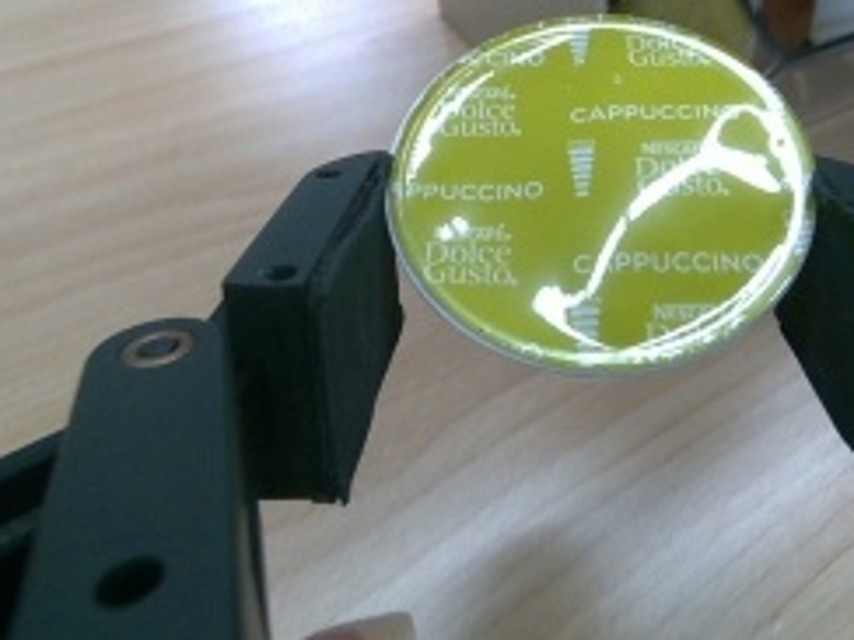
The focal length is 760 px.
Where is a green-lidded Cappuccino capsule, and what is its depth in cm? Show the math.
Pixel: (600, 215)
Edge pixels: (390, 194), (810, 194)
Size in the image = 810 - 390 = 420 px
Physical size ~ 4.9 cm
Distance = focal length * physical size / size in the image = 760 * 4.9 / 420 = 8.9 cm
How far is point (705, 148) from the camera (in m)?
0.089
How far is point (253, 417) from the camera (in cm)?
7.4
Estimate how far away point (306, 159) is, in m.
0.250
